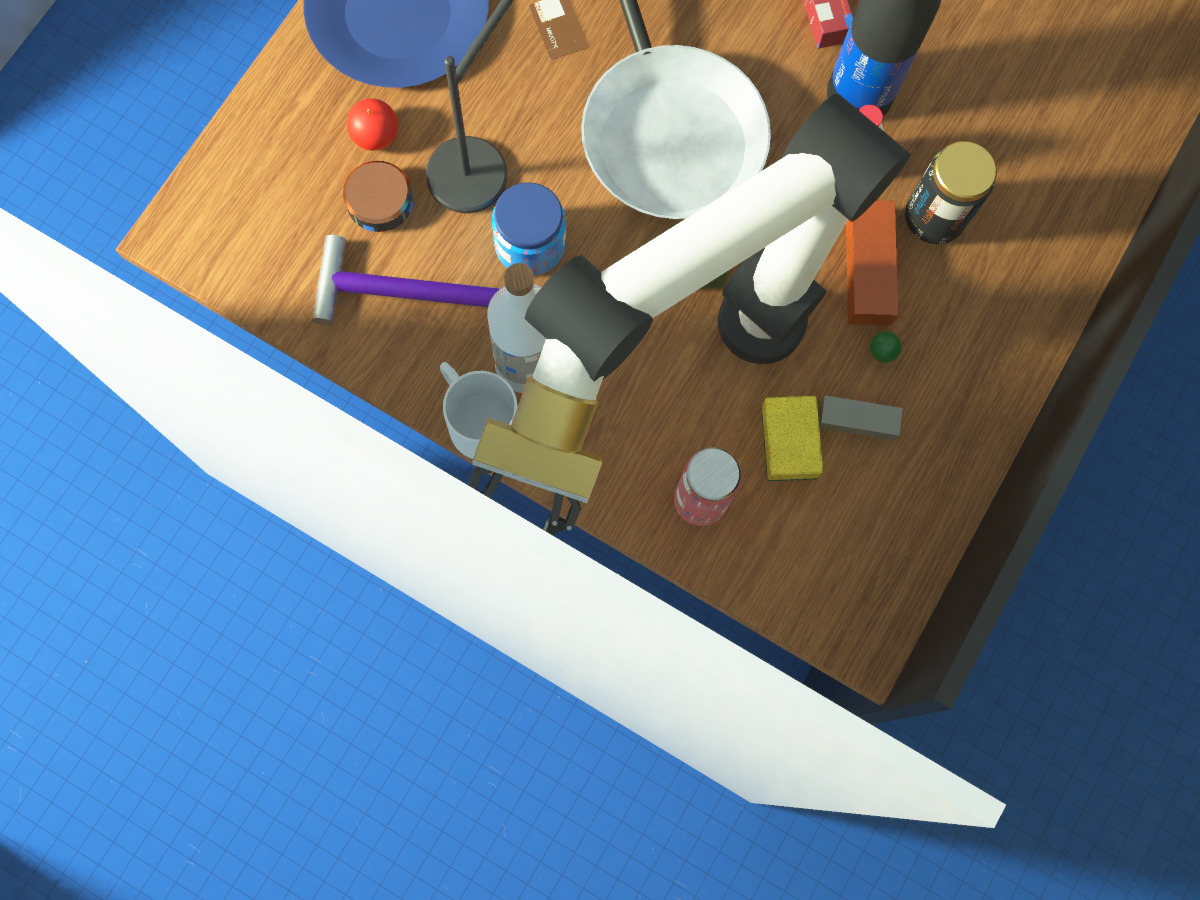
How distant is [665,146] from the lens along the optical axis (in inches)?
69.64

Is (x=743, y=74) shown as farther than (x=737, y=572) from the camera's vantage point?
Yes

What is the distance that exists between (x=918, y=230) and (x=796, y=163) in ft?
1.620

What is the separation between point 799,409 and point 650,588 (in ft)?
2.812

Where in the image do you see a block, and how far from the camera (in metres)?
(872,266), 1.700 metres

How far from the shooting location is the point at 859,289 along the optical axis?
1692 mm

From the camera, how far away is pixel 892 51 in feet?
5.288

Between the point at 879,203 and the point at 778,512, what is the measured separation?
413 mm

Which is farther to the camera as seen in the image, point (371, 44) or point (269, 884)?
point (269, 884)

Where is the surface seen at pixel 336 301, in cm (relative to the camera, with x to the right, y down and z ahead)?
(-32.6, -18.4, 169.5)

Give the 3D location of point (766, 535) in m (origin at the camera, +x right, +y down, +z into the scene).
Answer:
(0.202, 0.104, 1.656)

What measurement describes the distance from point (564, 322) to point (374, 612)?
4.188ft

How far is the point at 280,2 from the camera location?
2.700m

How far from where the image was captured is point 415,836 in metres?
2.334

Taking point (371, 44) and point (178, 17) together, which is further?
point (178, 17)

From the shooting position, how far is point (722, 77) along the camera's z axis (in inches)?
69.67

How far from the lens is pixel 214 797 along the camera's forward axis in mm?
2339

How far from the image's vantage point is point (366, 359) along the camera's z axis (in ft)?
5.556
